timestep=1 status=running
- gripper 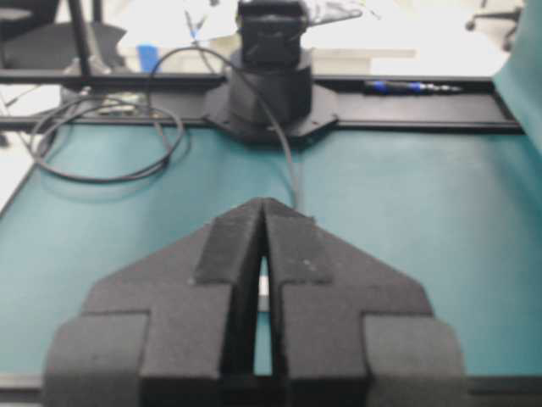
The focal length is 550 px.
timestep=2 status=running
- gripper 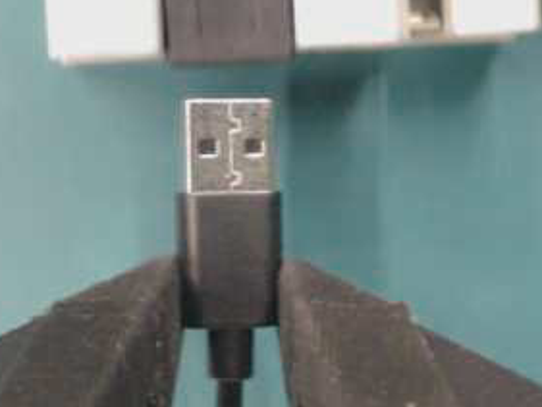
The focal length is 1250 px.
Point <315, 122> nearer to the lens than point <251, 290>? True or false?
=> false
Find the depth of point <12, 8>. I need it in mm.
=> The z-distance from the camera to point <12, 8> is 217 millimeters.
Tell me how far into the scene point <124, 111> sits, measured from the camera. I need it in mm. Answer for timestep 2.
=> Measured from the camera, point <124, 111> is 219 millimeters away.
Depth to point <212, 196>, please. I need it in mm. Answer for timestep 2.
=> Looking through the camera, point <212, 196> is about 175 millimeters away.
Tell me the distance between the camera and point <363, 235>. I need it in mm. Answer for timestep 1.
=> The camera is separated from point <363, 235> by 510 millimeters.
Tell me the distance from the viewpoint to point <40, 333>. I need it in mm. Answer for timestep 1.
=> Along the camera's viewing axis, point <40, 333> is 422 millimeters out.
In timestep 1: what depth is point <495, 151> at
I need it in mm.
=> The scene depth at point <495, 151> is 654 millimeters.
